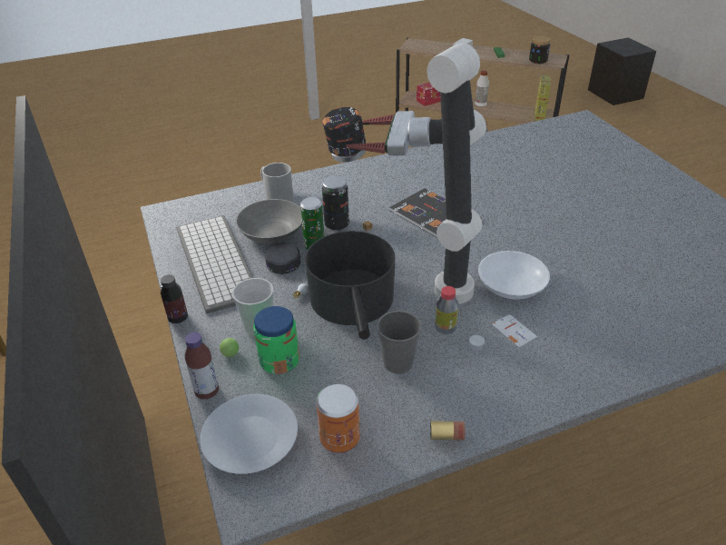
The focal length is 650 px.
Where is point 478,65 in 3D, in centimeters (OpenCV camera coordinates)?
(21.4, -38.2, 120.1)

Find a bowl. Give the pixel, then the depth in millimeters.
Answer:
[269,221], 1739 millimeters

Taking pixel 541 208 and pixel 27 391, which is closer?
pixel 27 391

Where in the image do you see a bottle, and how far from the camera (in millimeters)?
(201, 367), 1224 millimeters

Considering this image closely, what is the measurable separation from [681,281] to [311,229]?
2.902 feet

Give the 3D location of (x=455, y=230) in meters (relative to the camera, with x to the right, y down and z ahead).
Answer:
(0.192, -0.088, 1.356)

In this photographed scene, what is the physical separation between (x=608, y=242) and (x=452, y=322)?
538mm

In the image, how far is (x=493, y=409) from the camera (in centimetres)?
124.7

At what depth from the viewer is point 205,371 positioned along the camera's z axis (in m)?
1.237

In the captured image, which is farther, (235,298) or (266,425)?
(235,298)

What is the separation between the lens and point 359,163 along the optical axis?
77.97 inches

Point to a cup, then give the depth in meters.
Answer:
[252,295], 1.419 meters

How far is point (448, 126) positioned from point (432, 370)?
486 millimetres

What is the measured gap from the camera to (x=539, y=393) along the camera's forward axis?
4.178ft

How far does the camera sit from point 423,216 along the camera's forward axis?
1734 mm

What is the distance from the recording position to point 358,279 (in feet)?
5.084

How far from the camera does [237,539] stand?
105.4cm

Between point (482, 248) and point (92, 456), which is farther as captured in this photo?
point (482, 248)

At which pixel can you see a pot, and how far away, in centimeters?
(350, 268), 157.6 centimeters

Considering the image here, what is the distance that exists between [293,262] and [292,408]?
42.0 cm

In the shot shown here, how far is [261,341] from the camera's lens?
1.269 meters
